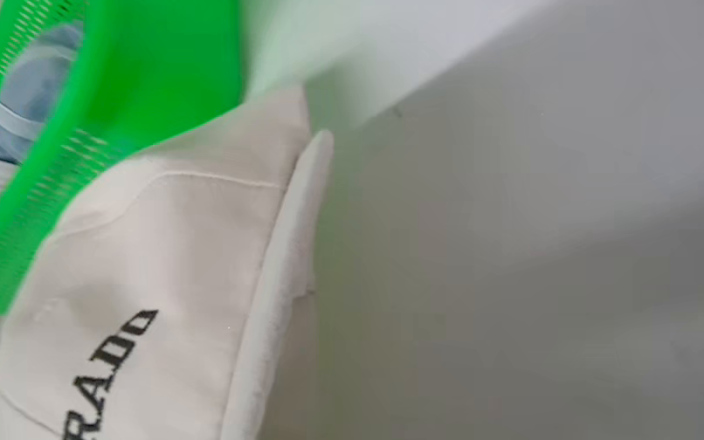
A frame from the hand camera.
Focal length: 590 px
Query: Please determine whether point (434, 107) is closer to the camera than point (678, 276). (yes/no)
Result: no
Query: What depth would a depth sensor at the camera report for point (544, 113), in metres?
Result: It's roughly 0.189 metres from the lens.
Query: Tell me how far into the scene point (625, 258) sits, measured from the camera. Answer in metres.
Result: Depth: 0.162 metres.
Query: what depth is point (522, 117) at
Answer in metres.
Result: About 0.194 metres from the camera.
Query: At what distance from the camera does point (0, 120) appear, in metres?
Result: Approximately 0.417 metres.
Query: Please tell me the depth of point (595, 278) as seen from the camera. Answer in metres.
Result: About 0.166 metres.
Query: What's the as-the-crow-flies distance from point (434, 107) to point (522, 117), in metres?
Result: Best guess: 0.033 metres.
